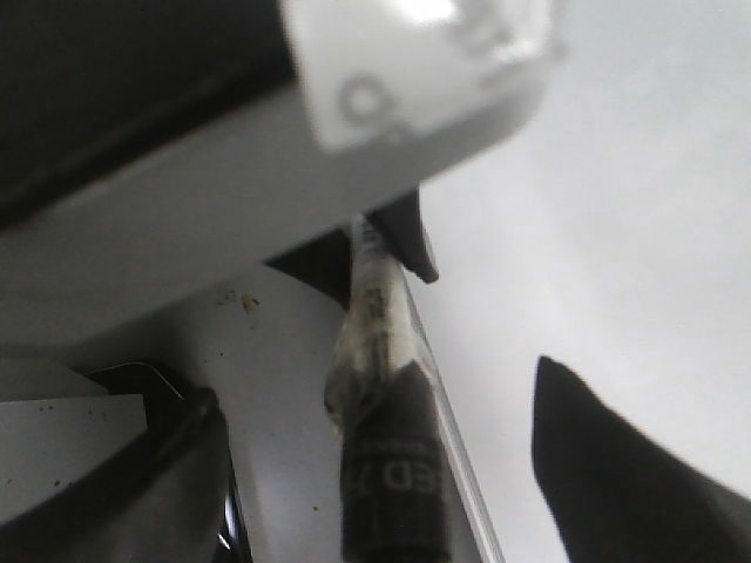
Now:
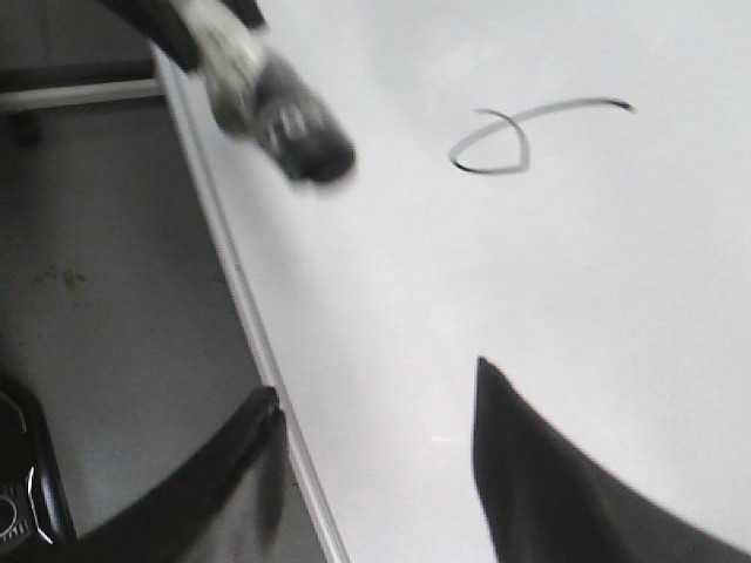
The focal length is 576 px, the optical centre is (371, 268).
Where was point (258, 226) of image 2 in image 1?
[438, 288]
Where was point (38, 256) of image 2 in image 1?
[220, 280]
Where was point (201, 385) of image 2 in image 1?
hidden
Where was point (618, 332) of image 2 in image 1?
out of view
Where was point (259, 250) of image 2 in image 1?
[439, 312]
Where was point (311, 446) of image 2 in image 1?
[494, 522]
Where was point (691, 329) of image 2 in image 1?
out of view
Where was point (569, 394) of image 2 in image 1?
out of view
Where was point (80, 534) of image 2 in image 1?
[251, 542]
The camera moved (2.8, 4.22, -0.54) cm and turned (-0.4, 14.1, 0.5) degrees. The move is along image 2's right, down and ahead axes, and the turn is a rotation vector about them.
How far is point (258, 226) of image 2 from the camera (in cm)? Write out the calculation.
Same point in image 1: (438, 288)
Lens distortion: small
With the camera's turn undone = (438, 288) rotated by (0.4, -14.1, -0.5) degrees = (296, 284)
Shift in y = 284 - 226 = 58 px
Pixels from centre = 284 - 268 = 16 px
Depth = (focal length × move down - pixels from centre × move ahead) / shift = (576 × 4.22 - 16 × (-0.54)) / 58 = (2430.72 - (-8.64)) / 58 = 2439.36 / 58 = 42.1 cm
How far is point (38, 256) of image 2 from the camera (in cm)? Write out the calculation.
Same point in image 1: (220, 280)
Lens distortion: small
With the camera's turn undone = (220, 280) rotated by (0.4, -14.1, -0.5) degrees = (55, 279)
Shift in y = 279 - 256 = 23 px
Pixels from centre = 279 - 268 = 11 px
Depth = (focal length × move down - pixels from centre × move ahead) / shift = (576 × 4.22 - 11 × (-0.54)) / 23 = (2430.72 - (-5.94)) / 23 = 2436.66 / 23 = 105.9 cm
